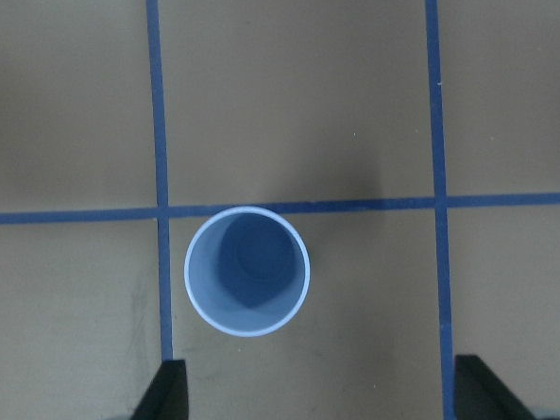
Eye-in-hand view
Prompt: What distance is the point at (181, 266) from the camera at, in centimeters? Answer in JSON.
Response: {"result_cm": 36.1}

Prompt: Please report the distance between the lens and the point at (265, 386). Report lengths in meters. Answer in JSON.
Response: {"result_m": 0.356}

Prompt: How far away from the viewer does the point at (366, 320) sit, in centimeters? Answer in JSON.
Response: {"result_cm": 35.1}

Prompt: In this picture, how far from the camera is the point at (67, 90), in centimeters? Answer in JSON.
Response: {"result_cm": 36.3}

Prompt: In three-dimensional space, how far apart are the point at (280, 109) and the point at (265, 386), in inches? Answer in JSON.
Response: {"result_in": 8.9}

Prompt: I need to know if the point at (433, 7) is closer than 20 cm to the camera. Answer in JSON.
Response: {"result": false}

